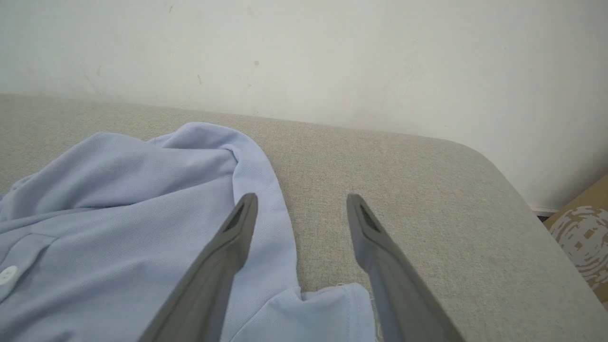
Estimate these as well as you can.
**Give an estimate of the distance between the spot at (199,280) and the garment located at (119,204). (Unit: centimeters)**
17.8 centimetres

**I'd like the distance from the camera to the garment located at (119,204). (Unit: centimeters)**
19.4 centimetres

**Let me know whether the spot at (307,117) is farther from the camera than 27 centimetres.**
yes

